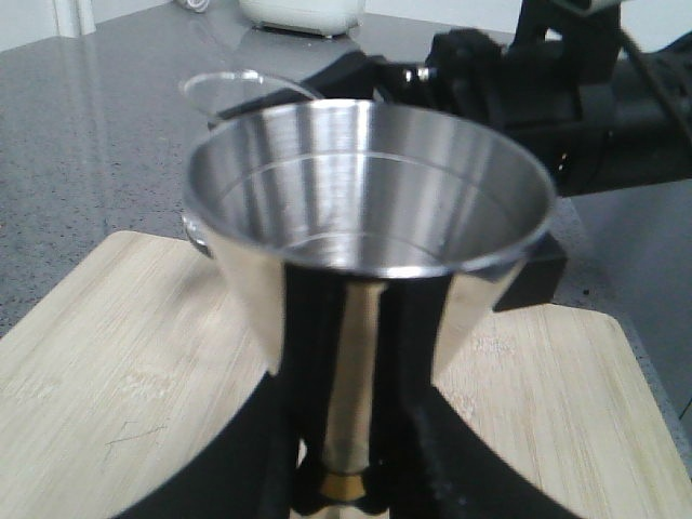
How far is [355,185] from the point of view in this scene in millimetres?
113

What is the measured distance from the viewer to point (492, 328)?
0.265 metres

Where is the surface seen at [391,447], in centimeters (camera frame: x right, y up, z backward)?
(0.7, -3.1, -8.0)

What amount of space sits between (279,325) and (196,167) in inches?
1.18

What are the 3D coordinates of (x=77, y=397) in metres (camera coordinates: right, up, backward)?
(-0.102, -0.060, -0.203)

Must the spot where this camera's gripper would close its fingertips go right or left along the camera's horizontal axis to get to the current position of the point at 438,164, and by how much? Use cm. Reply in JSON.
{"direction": "right", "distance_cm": 1.9}

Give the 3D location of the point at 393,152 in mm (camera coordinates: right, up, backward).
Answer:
(10, 17, -109)

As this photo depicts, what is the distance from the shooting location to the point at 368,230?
0.117 metres

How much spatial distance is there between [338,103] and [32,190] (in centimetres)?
33.6

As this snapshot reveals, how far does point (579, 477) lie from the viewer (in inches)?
7.77

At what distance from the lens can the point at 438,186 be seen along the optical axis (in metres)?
0.108

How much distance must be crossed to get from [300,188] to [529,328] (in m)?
0.196

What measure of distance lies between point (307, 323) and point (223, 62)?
682 mm

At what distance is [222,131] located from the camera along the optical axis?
92 mm

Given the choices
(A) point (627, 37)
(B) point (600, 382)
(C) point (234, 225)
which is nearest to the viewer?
(C) point (234, 225)

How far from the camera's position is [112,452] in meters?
0.186

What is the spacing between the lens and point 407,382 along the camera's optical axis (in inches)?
3.00

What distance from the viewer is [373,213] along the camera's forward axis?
11.6cm

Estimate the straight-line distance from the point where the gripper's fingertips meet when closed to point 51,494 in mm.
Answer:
118

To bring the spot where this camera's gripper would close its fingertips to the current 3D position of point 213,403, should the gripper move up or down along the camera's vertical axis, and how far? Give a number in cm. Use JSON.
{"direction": "down", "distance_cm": 3.1}

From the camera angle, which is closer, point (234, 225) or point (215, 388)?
point (234, 225)

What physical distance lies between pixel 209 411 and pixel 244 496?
151mm

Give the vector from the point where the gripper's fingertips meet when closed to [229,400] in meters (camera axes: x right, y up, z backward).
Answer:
(-0.045, -0.031, -0.093)

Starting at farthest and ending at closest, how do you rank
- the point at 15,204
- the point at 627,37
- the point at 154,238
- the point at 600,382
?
1. the point at 15,204
2. the point at 154,238
3. the point at 600,382
4. the point at 627,37

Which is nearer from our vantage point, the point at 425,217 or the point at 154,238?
the point at 425,217

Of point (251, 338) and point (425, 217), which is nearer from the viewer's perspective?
point (425, 217)

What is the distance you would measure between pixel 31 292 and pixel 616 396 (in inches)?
11.25
